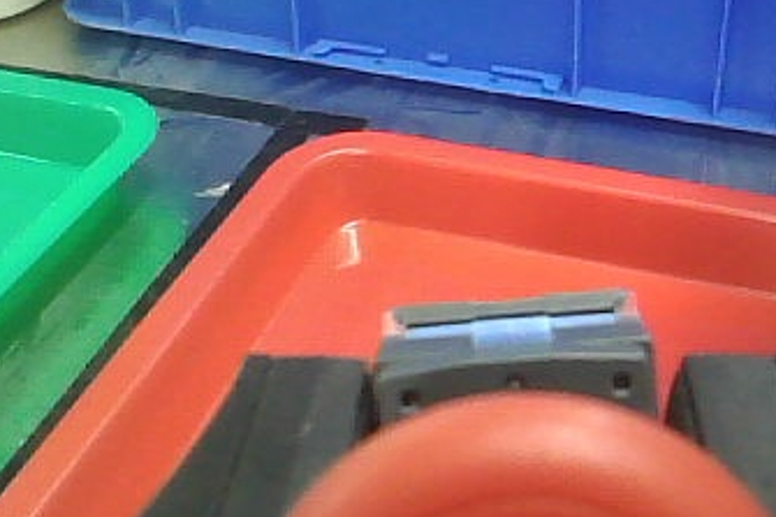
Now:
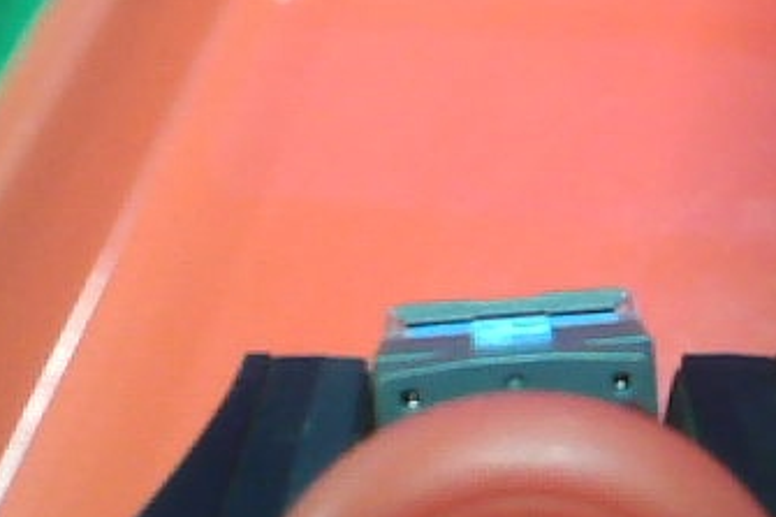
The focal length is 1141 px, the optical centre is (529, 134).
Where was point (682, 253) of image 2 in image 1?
hidden
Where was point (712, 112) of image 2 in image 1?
hidden
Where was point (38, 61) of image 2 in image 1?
[199, 274]
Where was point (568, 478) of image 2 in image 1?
moved
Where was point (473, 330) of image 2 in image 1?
moved
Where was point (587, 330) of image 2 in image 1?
moved
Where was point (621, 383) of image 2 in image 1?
moved
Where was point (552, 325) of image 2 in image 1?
moved
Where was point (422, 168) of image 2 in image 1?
hidden
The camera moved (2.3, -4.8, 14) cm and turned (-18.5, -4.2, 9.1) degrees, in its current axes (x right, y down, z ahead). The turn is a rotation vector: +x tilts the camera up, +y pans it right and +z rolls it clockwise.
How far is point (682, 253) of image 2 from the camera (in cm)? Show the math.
In image 1: hidden, so can't triangulate
Estimated depth ≈ 22.7 cm
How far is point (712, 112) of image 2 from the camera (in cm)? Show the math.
In image 1: hidden, so can't triangulate
Estimated depth ≈ 24.6 cm
